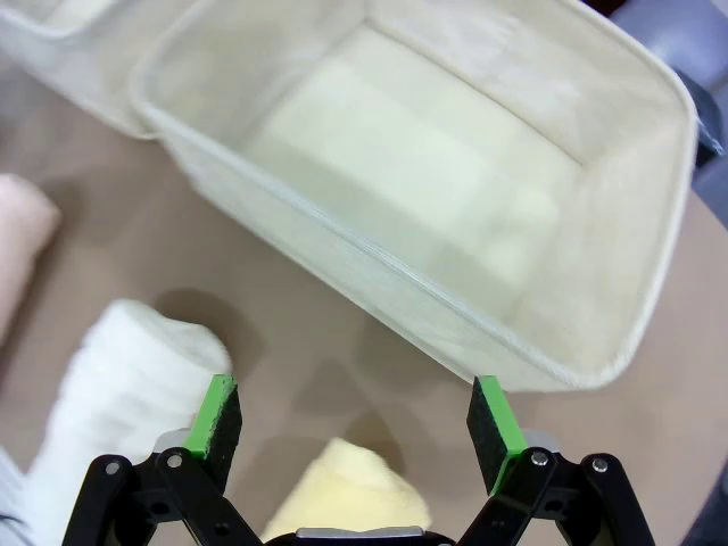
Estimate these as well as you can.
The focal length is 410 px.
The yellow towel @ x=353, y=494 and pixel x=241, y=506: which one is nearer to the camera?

The yellow towel @ x=353, y=494.

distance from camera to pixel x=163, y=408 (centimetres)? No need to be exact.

22 cm.

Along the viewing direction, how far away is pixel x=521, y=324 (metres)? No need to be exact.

0.27 m.

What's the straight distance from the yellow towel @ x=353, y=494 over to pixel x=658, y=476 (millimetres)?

288 mm.

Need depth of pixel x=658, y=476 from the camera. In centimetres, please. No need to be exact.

28 cm.

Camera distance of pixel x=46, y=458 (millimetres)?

190 mm.

